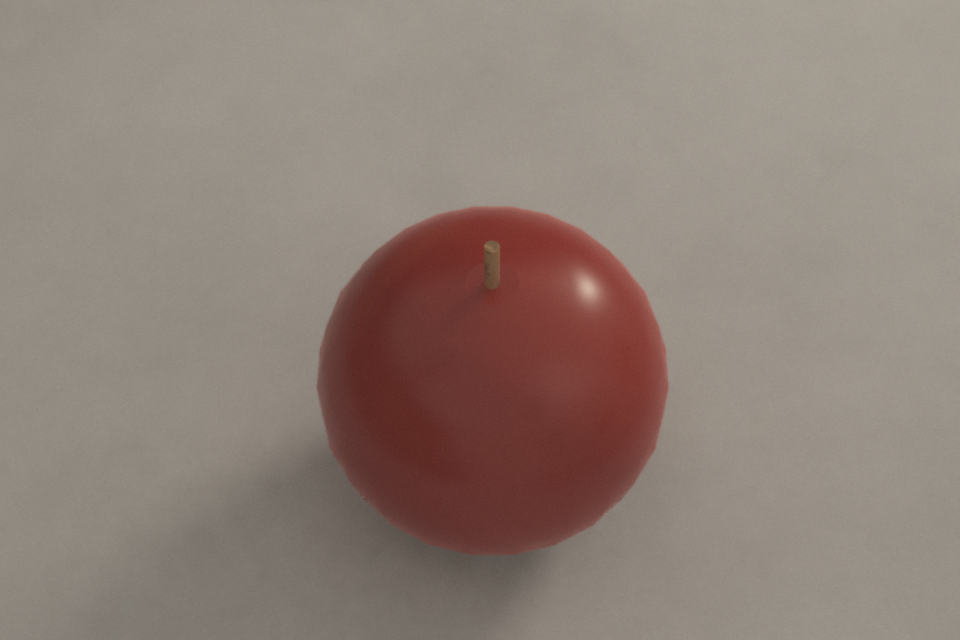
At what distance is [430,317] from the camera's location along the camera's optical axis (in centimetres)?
25.0

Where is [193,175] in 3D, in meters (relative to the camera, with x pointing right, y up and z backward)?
(-0.067, 0.034, -0.346)

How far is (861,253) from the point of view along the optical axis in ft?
1.084

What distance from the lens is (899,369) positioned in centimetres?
31.3

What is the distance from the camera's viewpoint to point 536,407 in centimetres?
24.5

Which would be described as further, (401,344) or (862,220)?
(862,220)

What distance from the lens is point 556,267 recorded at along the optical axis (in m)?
0.256

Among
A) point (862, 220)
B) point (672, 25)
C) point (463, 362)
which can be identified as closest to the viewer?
point (463, 362)

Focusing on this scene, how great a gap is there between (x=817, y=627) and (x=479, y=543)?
0.226 ft

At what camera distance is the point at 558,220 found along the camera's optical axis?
0.895ft

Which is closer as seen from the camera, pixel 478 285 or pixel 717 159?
pixel 478 285

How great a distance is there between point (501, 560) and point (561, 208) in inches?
3.53

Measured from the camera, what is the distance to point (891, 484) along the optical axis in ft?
0.973

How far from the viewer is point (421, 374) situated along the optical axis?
0.247m

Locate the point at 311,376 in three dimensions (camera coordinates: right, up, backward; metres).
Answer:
(-0.036, -0.012, -0.313)

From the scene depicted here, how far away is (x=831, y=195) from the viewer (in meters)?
0.340

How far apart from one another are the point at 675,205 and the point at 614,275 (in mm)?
82

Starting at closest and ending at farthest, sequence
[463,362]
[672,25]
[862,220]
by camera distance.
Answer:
[463,362], [862,220], [672,25]

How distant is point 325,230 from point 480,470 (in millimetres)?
105

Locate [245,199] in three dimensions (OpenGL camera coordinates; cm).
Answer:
(-5.4, 2.8, -34.1)

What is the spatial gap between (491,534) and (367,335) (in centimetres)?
4.1

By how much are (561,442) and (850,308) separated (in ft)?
0.336
